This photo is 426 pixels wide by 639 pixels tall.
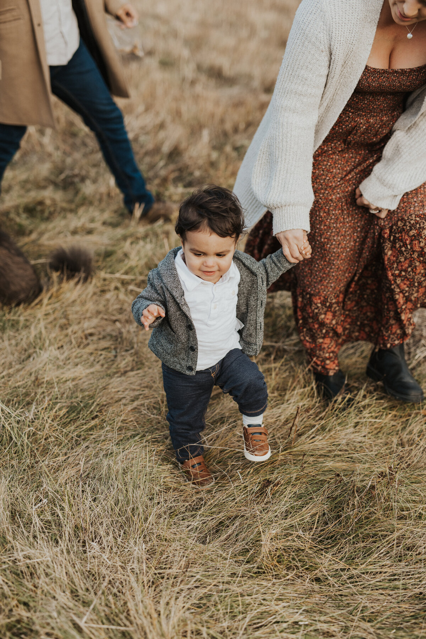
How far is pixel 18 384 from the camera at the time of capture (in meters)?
2.15

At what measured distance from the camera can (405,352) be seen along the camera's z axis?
245 cm

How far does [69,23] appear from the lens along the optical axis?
8.79 ft

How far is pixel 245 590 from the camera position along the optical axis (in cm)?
144

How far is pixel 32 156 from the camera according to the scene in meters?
4.32

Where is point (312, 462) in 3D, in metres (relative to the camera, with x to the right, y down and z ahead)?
(0.38, 0.55, 1.90)

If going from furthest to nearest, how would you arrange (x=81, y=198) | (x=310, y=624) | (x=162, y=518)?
1. (x=81, y=198)
2. (x=162, y=518)
3. (x=310, y=624)

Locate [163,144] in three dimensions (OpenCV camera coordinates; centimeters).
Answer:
(-44, -156, 439)

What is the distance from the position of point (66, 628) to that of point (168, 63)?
642 centimetres

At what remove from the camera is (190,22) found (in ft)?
25.8

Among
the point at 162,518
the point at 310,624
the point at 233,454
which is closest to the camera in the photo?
the point at 310,624

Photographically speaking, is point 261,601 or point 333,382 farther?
point 333,382

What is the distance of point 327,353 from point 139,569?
4.01 ft

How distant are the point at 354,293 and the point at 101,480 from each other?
4.47ft

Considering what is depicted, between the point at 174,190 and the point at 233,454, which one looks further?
the point at 174,190

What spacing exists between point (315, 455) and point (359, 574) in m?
0.50

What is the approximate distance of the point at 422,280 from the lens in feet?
6.70

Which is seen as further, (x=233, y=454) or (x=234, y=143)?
(x=234, y=143)

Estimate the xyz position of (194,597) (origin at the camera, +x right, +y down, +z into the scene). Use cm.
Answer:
(-5, 79, 140)

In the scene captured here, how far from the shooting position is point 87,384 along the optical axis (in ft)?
7.41

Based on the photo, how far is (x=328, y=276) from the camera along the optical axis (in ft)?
6.85

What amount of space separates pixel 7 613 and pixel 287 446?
112 centimetres

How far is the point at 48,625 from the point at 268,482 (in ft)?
2.80
